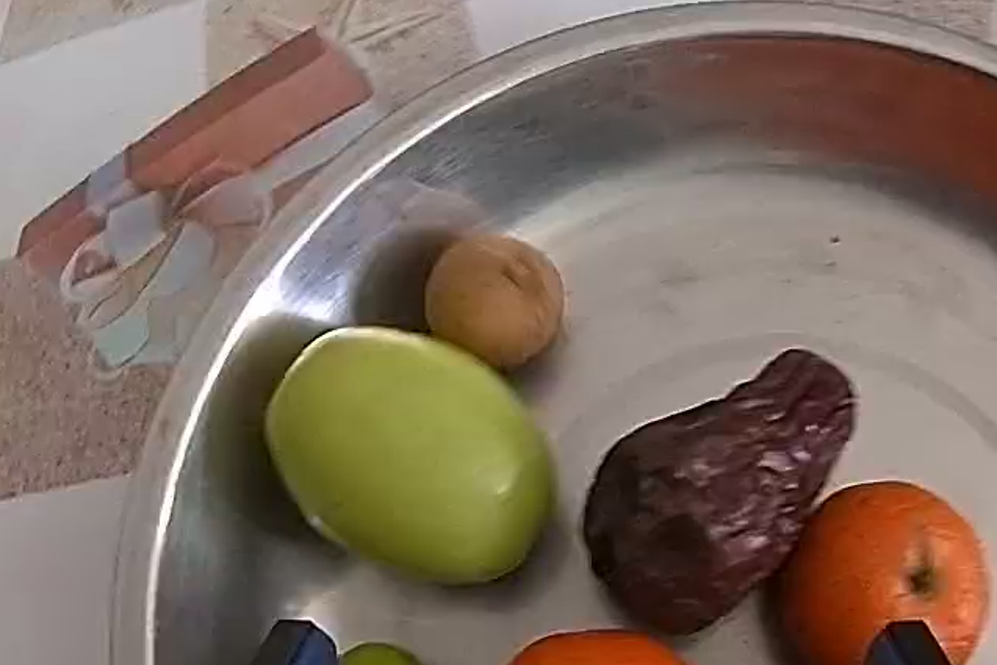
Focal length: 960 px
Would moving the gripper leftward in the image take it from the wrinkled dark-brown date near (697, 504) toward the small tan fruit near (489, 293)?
yes
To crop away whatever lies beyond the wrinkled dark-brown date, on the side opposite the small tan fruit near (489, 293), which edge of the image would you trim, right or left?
right
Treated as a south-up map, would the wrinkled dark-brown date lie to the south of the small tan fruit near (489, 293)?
no
